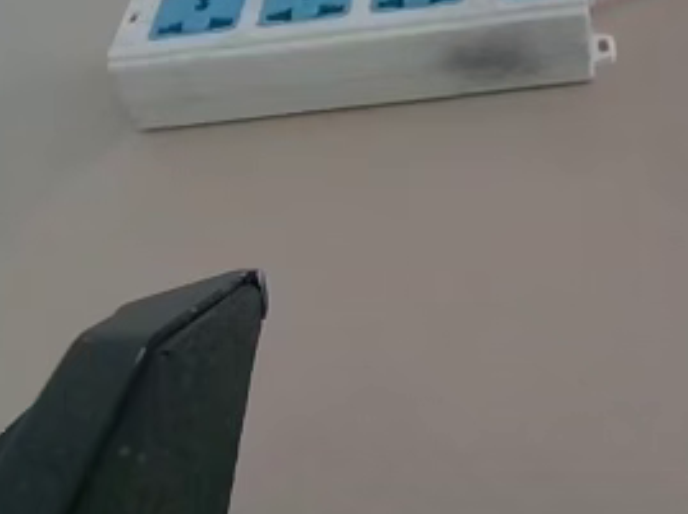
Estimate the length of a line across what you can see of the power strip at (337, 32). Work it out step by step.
Physical span ≈ 17.2 cm
Opposite edges: (109, 59), (592, 2)
Apparent span = √((592 - 109)² + (59 - 2)²) = 486 px
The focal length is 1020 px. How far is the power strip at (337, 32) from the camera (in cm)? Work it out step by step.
Distance from the camera = focal length · physical span / apparent span = 1020 · 17.2 / 486 = 36.1 cm
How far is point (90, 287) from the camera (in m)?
0.33
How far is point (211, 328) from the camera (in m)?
0.09
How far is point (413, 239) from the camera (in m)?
0.32
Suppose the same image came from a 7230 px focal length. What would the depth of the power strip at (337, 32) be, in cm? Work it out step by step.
Distance from the camera = focal length · physical span / apparent span = 7230 · 17.2 / 486 = 255.9 cm
